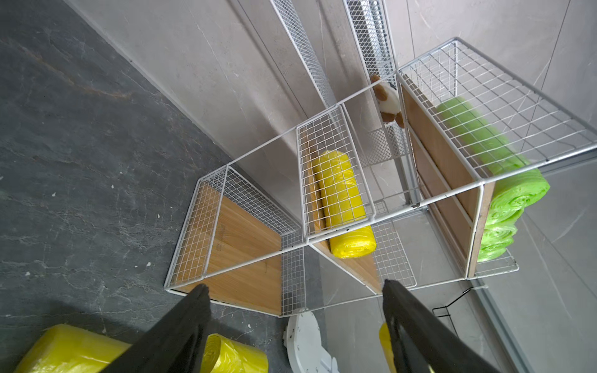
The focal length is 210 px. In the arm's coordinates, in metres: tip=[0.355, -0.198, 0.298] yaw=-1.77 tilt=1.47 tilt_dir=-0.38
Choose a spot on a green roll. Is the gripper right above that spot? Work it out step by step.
Green roll: at (521, 189)
Spot straight below the gripper: (46, 366)
Offset right in the image ≈ 0.120 m
Offset up in the image ≈ 0.096 m
Image right, in the arm's axes = (cos(yaw), sin(yaw)) = (cos(-1.77), sin(-1.77)) = (-0.198, -0.980)
Image up, in the arm's axes = (-sin(yaw), cos(yaw)) = (0.980, -0.198)
Move = offset right × image right + offset up × image up = 0.120 × (-0.198, -0.980) + 0.096 × (0.980, -0.198) = (0.070, -0.137) m
Target = tip + move = (0.355, -0.198) + (0.070, -0.137) = (0.425, -0.335) m
Distance to move = √(0.070² + (-0.137)²) = 0.154 m
Lined up (within 0.02 m)? 0.154 ≥ 0.02, so no
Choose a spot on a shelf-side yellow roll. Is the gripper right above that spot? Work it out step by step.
Shelf-side yellow roll: at (69, 350)
Spot straight below the gripper: (46, 366)
Offset right in the image ≈ 0.008 m
Offset up in the image ≈ 0.012 m
Image right, in the arm's axes = (cos(yaw), sin(yaw)) = (cos(-1.77), sin(-1.77)) = (-0.198, -0.980)
Image up, in the arm's axes = (-sin(yaw), cos(yaw)) = (0.980, -0.198)
Move = offset right × image right + offset up × image up = 0.008 × (-0.198, -0.980) + 0.012 × (0.980, -0.198) = (0.010, -0.010) m
Target = tip + move = (0.355, -0.198) + (0.010, -0.010) = (0.365, -0.208) m
Distance to move = √(0.010² + (-0.010)²) = 0.014 m
Lined up (within 0.02 m)? 0.014 < 0.02, so yes
